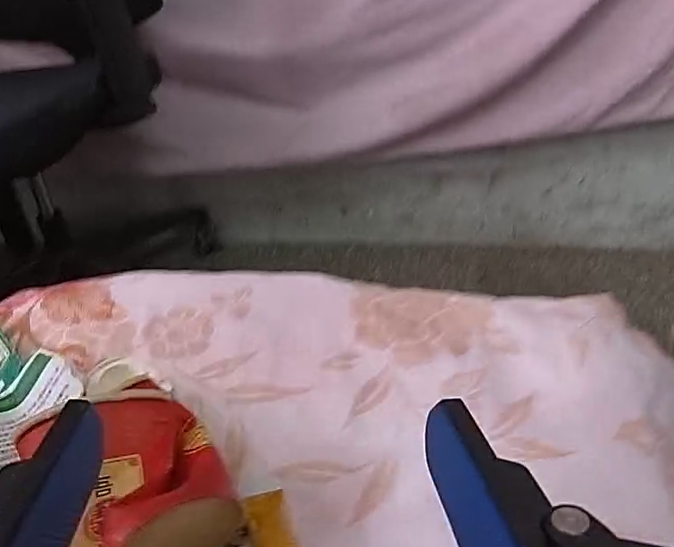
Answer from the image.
distance from camera to the spot at (156, 221) (mm) = 1091
the spot at (668, 231) to the spot at (318, 443) straight line (mm) = 1136
farther from camera (the spot at (644, 369) vs the spot at (347, 125)) = spot at (347, 125)
more distant of the spot at (668, 231) / the spot at (318, 443) = spot at (668, 231)
measured depth of the spot at (604, 355) (mm) = 219
